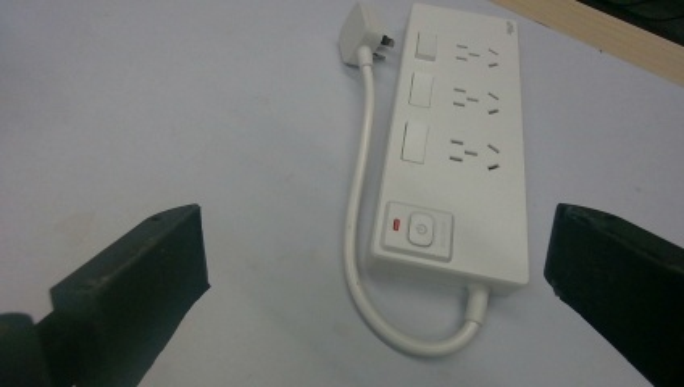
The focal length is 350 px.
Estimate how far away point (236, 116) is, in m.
0.251
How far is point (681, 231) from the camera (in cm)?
22.6
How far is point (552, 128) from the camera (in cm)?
26.0
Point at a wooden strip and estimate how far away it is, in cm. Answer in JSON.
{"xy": [617, 36], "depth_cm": 34.6}
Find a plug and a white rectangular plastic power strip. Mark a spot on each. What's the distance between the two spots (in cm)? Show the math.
Plug: pixel (362, 34), depth ≈ 25.2 cm
White rectangular plastic power strip: pixel (449, 229), depth ≈ 19.2 cm
Offset across the image ≈ 14.2 cm
Depth offset = 25.2 − 19.2 = 6.0 cm
Distance = √(offset across the image² + depth offset²) = √(14.2² + 6.0²) = 15.4 cm
